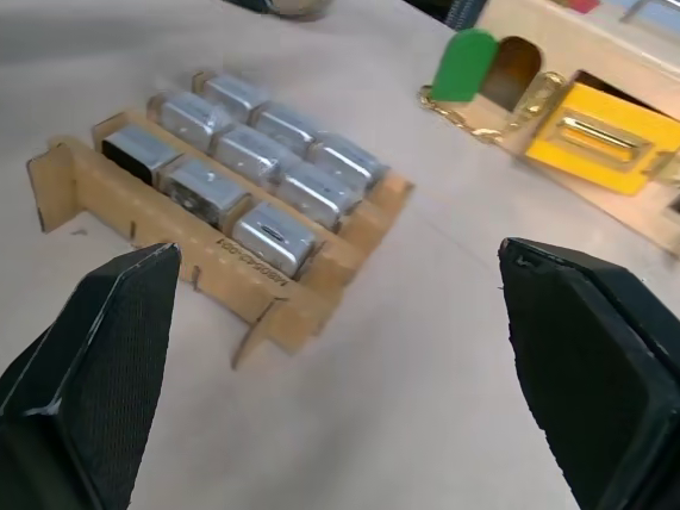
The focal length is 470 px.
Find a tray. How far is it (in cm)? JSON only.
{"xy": [274, 285], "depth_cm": 23.9}
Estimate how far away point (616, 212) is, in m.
0.430
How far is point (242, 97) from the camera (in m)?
0.330
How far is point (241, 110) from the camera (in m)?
0.328
